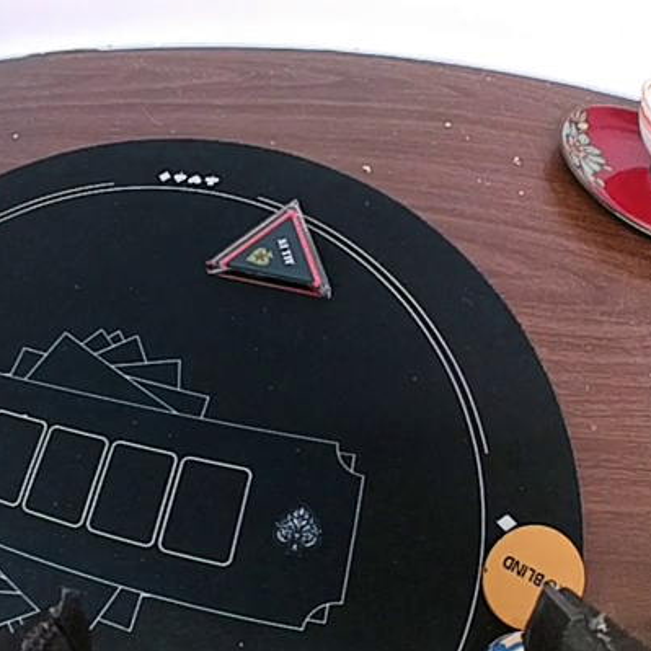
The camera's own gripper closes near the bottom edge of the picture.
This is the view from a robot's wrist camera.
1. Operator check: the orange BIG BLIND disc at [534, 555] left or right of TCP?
Right.
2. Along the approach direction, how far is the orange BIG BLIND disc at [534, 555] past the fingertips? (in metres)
0.098m.
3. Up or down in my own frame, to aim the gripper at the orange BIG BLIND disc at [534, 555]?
Down.
